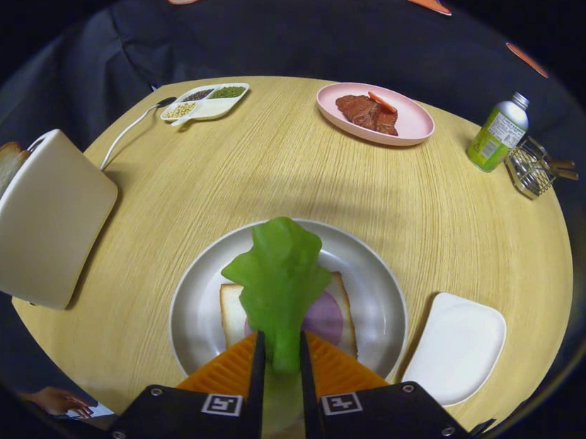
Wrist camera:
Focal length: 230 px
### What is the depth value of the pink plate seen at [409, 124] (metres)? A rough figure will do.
0.33 m

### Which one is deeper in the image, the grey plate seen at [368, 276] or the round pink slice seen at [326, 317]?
The grey plate

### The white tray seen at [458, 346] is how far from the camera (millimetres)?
154 mm

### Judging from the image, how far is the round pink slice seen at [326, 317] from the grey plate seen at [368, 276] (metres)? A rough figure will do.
0.06 m

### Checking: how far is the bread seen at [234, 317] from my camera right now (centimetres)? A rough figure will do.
17 cm

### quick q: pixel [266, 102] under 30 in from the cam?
Yes

